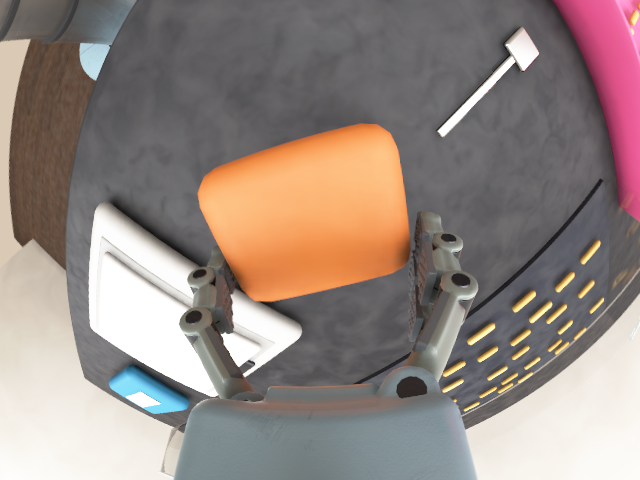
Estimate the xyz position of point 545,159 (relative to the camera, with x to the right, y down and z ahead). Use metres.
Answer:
(0.259, -0.092, 0.200)

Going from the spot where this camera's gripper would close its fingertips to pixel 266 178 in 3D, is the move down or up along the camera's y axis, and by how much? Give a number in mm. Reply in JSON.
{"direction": "up", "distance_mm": 31}

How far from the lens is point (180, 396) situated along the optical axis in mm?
464

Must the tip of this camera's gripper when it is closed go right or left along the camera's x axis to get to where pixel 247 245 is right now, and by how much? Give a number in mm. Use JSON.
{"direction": "left", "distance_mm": 34}

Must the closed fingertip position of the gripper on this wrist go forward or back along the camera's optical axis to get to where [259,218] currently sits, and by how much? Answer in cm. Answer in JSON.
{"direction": "back", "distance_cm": 4.1}

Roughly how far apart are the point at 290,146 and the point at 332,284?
0.224 ft

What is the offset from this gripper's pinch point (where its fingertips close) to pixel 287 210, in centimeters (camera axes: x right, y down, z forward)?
(-1.5, -1.9, -4.2)

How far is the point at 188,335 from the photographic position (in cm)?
8.8

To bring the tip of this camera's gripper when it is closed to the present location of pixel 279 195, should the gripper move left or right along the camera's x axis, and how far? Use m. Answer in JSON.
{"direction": "left", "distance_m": 0.018}

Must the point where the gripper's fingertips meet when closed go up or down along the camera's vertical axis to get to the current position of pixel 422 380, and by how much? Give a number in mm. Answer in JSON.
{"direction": "down", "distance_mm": 28}

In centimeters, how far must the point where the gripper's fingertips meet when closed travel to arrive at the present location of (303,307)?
17.9

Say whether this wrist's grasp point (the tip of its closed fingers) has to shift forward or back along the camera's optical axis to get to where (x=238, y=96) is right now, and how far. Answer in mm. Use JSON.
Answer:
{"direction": "forward", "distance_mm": 36}

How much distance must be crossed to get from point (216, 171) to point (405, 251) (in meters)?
0.095

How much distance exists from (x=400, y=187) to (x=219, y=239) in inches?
3.33

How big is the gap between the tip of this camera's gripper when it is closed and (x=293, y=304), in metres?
0.177

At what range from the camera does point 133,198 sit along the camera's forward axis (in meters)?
0.226

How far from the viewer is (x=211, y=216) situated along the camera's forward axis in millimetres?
105

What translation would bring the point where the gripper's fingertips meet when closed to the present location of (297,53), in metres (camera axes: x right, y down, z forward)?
(-0.019, -0.155, 0.018)

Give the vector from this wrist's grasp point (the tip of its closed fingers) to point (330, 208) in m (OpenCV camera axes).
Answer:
(0.003, -0.020, -0.042)

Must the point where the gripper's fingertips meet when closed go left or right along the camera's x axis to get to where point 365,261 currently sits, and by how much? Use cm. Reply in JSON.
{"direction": "right", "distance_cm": 2.0}
